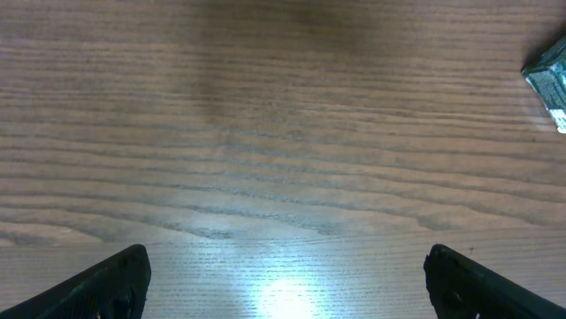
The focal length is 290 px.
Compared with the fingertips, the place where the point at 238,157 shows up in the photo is higher.
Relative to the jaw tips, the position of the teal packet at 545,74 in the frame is higher.
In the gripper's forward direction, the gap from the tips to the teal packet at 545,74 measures 14.4 centimeters.
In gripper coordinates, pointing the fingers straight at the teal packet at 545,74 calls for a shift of 19.1 centimeters right and 3.6 centimeters up.
